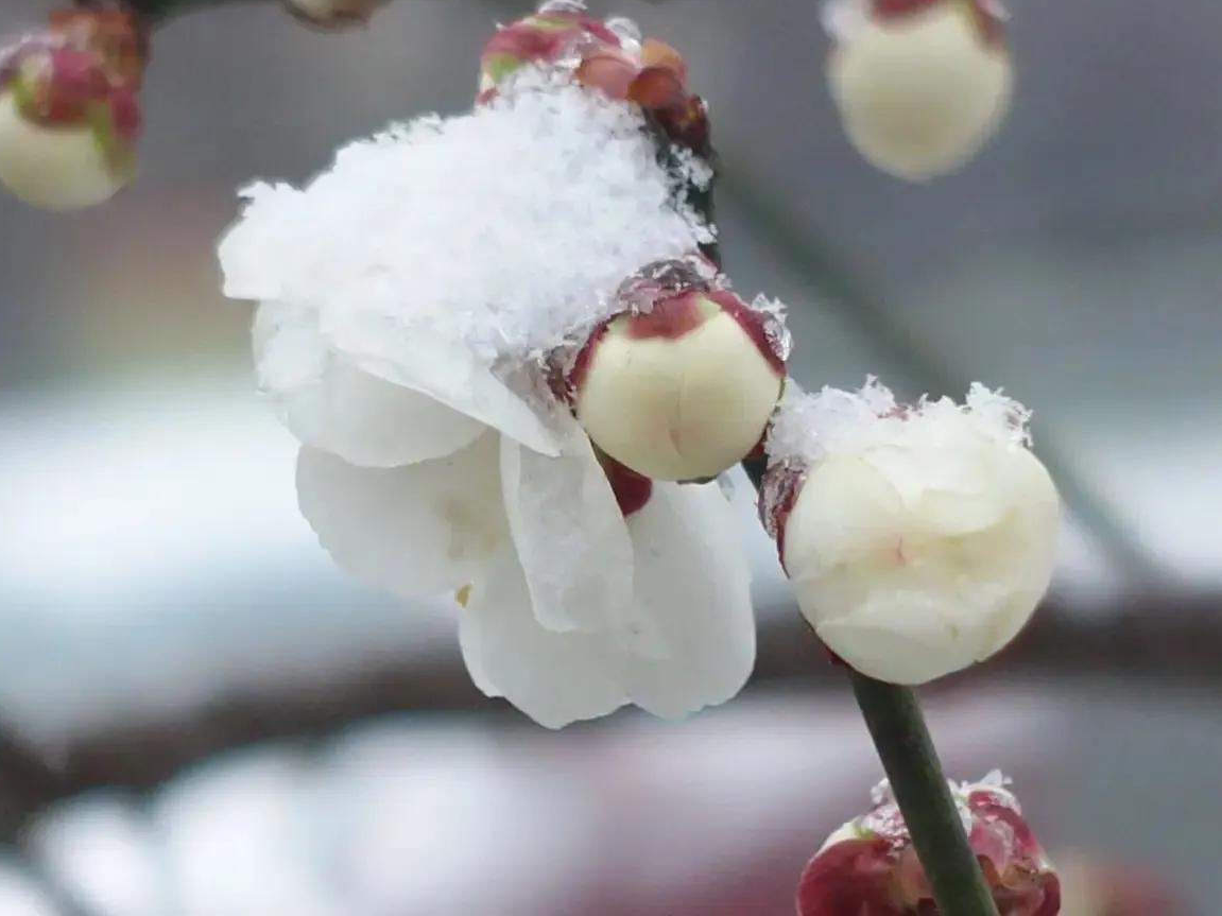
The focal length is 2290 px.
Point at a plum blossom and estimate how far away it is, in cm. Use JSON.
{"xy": [477, 398], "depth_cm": 8.4}
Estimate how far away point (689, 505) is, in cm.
9.4
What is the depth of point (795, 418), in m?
0.087
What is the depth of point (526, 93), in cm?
9.2
